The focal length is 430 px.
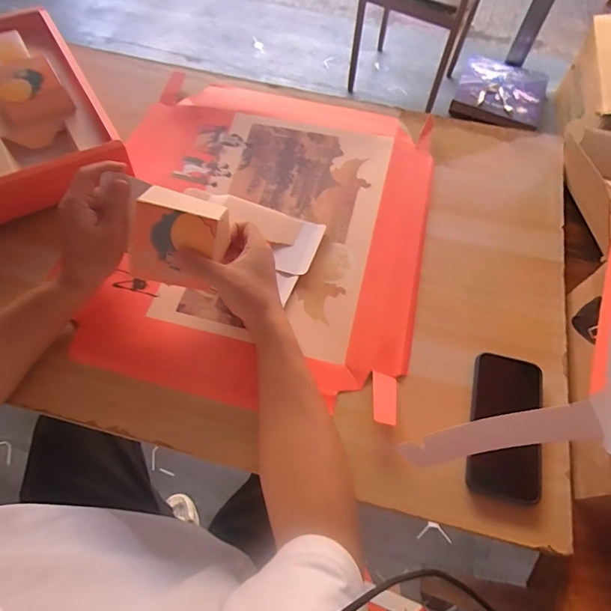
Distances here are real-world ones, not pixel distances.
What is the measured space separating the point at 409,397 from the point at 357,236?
8.86 inches

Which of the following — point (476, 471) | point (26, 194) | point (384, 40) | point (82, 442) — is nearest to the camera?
point (476, 471)

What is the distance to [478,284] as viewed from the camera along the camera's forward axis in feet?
1.898

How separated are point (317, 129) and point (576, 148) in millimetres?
395

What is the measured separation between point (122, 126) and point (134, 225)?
1.112 ft

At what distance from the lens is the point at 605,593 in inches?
16.89

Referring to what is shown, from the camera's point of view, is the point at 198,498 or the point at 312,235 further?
the point at 198,498

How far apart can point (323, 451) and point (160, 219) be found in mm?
284

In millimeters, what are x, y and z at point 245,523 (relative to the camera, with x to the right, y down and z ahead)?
(-85, 307, 611)

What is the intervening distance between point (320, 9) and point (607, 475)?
2293 mm

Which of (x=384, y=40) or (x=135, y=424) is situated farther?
(x=384, y=40)

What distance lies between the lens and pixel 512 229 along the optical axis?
62.2cm

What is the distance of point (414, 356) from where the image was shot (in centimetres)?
52.8

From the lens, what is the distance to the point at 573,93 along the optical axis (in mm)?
1766

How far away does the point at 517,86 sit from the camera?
185.1cm

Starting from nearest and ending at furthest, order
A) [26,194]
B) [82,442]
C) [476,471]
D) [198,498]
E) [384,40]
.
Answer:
[476,471]
[26,194]
[82,442]
[198,498]
[384,40]

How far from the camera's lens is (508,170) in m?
0.664

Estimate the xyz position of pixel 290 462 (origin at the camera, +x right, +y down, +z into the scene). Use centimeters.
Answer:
(-1.4, 14.6, 40.4)

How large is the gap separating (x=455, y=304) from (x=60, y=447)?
2.077ft

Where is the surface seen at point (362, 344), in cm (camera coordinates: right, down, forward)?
(6.9, 4.7, 52.8)

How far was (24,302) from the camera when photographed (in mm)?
455

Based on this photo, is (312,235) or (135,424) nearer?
(135,424)

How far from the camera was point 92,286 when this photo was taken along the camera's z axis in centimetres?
48.5
